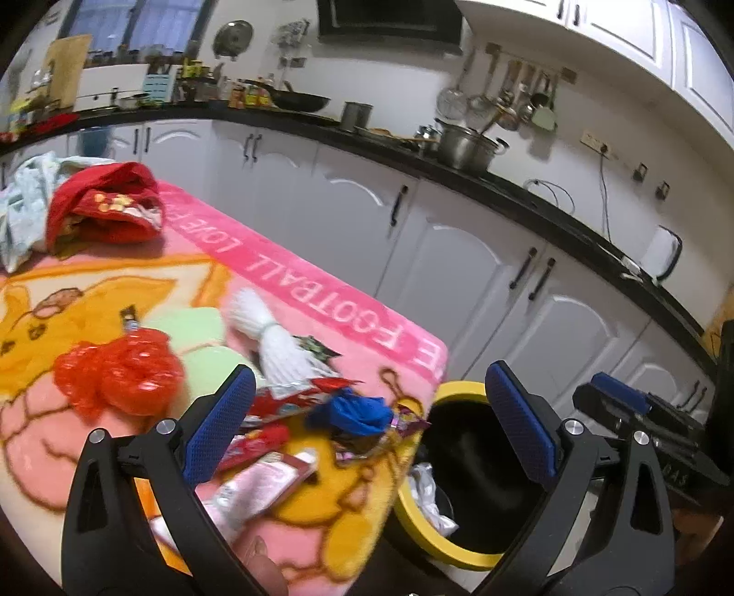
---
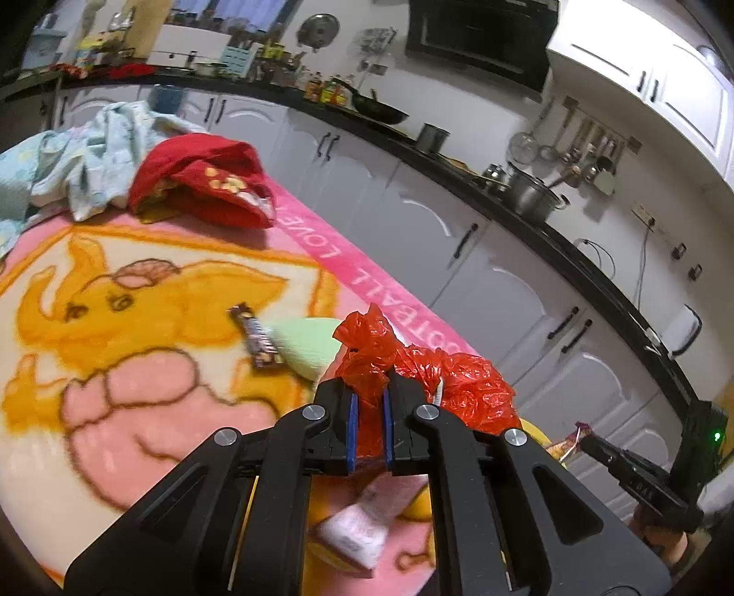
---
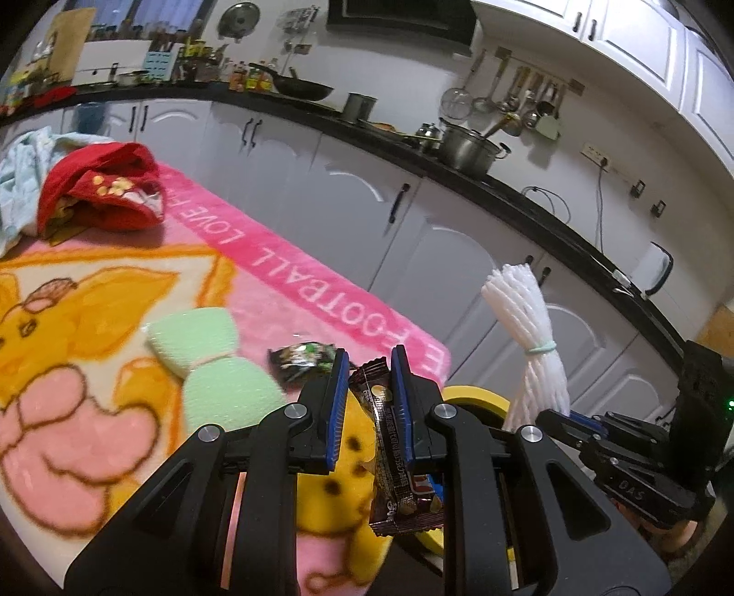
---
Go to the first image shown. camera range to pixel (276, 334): 22 centimetres
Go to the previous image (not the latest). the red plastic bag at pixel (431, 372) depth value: 12 centimetres
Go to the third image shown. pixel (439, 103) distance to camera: 108 centimetres
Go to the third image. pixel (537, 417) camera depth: 16 centimetres
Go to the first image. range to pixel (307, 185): 96 centimetres
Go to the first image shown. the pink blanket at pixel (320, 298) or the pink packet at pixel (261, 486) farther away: the pink blanket
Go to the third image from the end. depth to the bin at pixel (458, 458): 42 centimetres
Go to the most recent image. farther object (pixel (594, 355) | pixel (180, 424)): pixel (594, 355)
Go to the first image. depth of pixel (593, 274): 55 centimetres
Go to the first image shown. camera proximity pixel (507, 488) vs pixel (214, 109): pixel (507, 488)
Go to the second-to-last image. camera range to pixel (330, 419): 8 centimetres
